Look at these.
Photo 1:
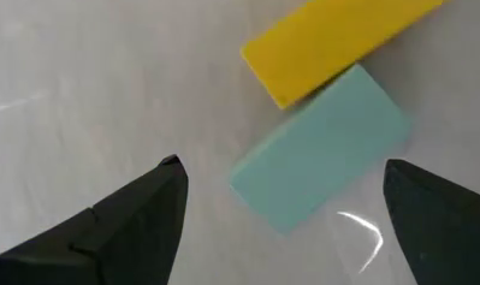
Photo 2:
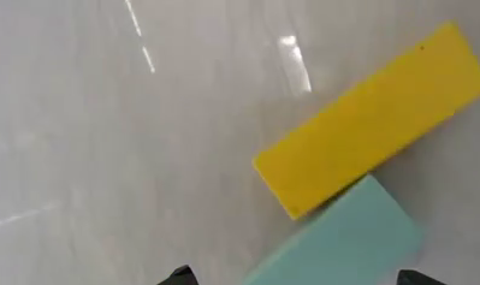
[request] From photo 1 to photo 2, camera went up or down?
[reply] up
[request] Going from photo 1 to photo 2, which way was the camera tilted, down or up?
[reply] up
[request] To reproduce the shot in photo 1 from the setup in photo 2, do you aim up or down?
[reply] down
